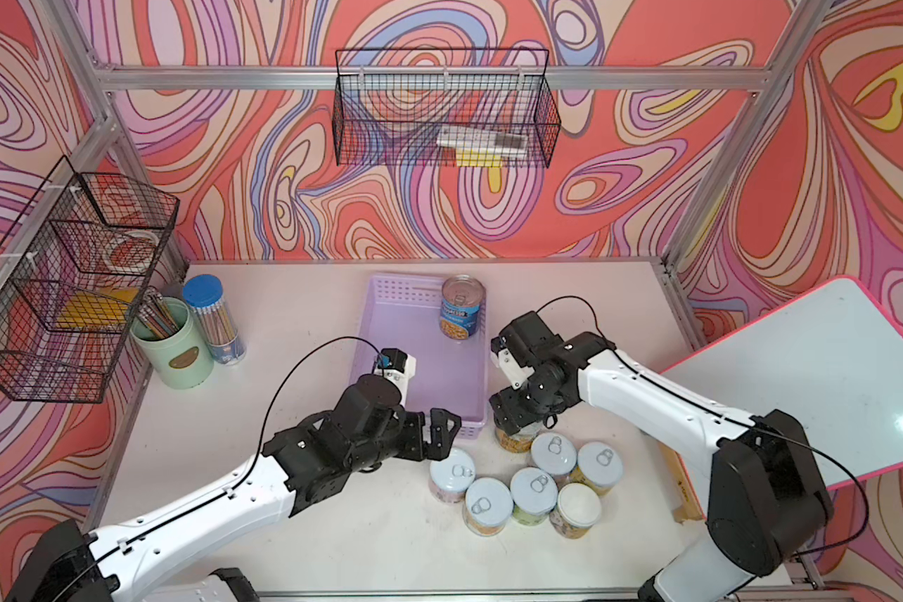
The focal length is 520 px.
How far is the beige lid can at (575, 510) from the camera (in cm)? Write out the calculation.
Physical size ≈ 8.9 cm
Opposite edges: (562, 535), (588, 484)
Apparent size = sqrt((588 - 562)^2 + (535 - 484)^2) = 57 px
Depth = focal length * physical size / apparent size = 520 * 8.9 / 57 = 81.2 cm
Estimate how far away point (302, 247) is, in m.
1.23
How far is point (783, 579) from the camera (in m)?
0.80
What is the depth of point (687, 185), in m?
1.11
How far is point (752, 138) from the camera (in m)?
0.98
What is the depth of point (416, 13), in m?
0.85
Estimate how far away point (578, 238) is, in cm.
122.2
